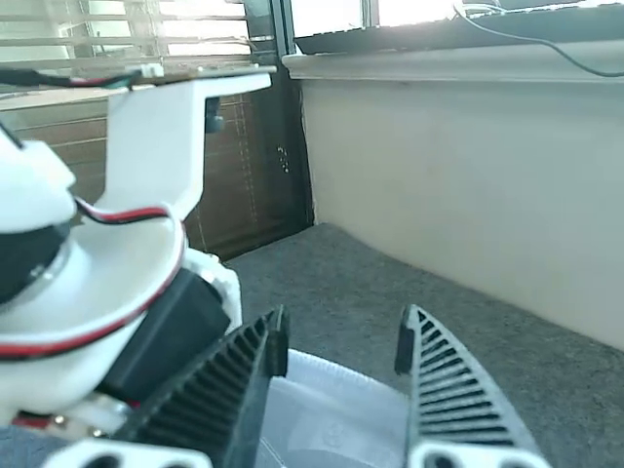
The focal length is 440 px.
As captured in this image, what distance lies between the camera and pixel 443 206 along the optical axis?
21.24 inches

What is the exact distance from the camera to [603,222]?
1.316 feet

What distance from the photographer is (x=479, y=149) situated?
18.67 inches

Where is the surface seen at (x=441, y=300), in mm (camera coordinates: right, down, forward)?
(141, 80, 531)

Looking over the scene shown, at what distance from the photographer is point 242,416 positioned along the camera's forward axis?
3.56 inches

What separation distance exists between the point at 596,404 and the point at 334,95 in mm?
475

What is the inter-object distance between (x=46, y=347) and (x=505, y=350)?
0.426 metres

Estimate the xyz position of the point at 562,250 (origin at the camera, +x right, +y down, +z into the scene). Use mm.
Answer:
(237, 16, 441)

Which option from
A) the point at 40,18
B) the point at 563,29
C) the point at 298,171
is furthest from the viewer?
the point at 298,171

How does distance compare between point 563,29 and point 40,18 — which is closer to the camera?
point 563,29

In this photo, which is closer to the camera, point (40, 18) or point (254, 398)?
point (254, 398)

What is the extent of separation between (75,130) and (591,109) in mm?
551

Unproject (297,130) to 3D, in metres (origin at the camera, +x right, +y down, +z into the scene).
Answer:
(-0.043, -0.168, 0.708)

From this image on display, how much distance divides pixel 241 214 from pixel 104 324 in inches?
23.56

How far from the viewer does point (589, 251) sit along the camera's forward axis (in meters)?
0.420

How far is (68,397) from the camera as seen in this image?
0.102 meters

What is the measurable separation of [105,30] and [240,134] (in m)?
0.210

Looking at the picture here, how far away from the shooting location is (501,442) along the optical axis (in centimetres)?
7.8

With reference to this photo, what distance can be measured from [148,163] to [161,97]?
0.84 inches

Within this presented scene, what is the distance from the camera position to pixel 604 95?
1.183ft

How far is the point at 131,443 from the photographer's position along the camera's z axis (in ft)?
0.246

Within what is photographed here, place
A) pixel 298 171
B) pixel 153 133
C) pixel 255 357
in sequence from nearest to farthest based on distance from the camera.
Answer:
pixel 255 357 → pixel 153 133 → pixel 298 171
